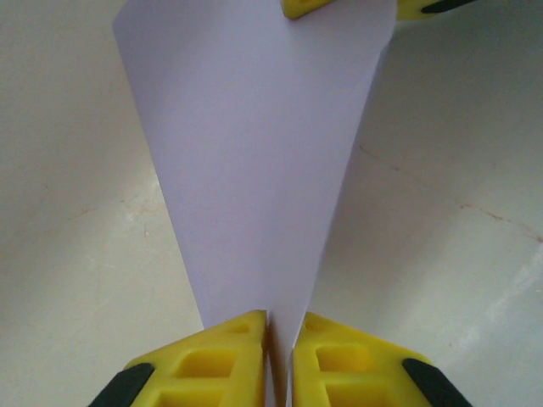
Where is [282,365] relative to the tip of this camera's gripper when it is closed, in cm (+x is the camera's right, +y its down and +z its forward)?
(0.1, 0.3, -1.6)

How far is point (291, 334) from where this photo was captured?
0.08 metres

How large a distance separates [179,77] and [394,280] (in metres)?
0.11

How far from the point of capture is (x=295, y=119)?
0.11m

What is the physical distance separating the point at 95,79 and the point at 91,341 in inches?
4.25

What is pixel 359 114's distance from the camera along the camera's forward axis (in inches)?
4.41

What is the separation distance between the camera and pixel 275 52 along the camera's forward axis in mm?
113

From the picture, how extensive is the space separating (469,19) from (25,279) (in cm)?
19.8

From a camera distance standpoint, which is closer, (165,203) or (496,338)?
(496,338)

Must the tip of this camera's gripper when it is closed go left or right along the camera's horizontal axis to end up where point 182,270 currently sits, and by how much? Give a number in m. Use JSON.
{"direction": "left", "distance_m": 0.035}

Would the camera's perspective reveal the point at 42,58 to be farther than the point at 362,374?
Yes

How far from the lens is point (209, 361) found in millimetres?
72

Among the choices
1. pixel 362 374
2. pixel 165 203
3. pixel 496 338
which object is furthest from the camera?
pixel 165 203

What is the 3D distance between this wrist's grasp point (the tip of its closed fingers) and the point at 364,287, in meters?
0.04

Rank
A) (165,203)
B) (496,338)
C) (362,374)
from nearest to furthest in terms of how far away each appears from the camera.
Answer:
(362,374) → (496,338) → (165,203)

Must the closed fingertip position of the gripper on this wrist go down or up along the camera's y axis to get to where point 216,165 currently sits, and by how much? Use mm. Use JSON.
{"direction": "up", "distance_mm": 48}

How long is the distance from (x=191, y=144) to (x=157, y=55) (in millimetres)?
43

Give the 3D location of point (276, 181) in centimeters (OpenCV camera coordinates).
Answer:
(0.1, -0.7, 10.9)

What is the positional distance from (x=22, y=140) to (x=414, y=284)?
0.558ft

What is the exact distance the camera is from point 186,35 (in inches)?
5.13

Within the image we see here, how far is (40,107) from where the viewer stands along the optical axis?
145 millimetres

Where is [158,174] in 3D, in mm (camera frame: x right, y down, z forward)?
(-45, -11, 131)

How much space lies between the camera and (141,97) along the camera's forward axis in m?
0.14

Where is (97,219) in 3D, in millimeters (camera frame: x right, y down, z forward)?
(-71, 7, 135)

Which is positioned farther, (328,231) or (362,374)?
(328,231)

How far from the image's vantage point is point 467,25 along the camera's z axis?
0.11 metres

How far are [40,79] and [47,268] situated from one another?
0.08 m
